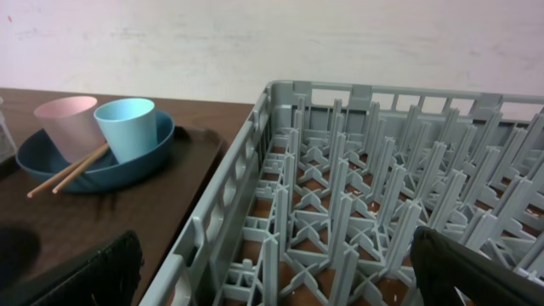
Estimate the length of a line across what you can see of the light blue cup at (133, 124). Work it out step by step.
True size ≈ 7.0 cm
Endpoints: (106, 138), (155, 114)
Apparent size = sqrt((155 - 106)^2 + (138 - 114)^2) = 55 px
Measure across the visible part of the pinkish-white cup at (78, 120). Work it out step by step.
True size ≈ 7.0 cm
Endpoints: (51, 138), (94, 110)
Apparent size = sqrt((94 - 51)^2 + (138 - 110)^2) = 51 px
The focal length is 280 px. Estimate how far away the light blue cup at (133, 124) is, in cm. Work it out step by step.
Depth = focal length * true size / apparent size = 280 * 7.0 / 55 = 35.6 cm
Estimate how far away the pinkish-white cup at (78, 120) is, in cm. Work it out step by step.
Depth = focal length * true size / apparent size = 280 * 7.0 / 51 = 38.4 cm
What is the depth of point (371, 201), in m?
0.34
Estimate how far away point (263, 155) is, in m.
0.40
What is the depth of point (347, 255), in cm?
18.1
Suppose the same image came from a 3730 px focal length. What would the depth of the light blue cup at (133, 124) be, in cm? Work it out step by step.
Depth = focal length * true size / apparent size = 3730 * 7.0 / 55 = 474.7 cm
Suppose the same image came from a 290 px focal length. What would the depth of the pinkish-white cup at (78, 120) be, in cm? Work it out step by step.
Depth = focal length * true size / apparent size = 290 * 7.0 / 51 = 39.8 cm
